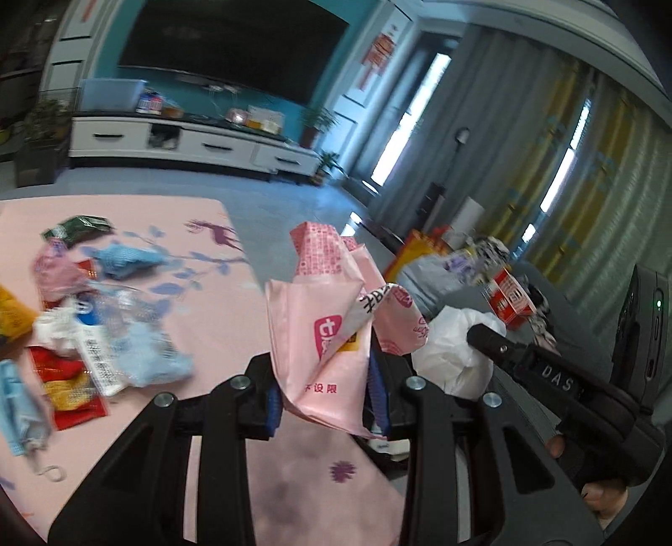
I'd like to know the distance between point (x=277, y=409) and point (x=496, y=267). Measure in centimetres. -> 137.0 cm
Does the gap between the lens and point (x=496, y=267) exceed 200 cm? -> nope
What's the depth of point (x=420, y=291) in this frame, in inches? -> 40.5 in
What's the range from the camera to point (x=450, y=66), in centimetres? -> 159.8 cm
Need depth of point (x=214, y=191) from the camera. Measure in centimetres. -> 149.9 cm
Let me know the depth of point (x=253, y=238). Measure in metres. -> 1.267 m
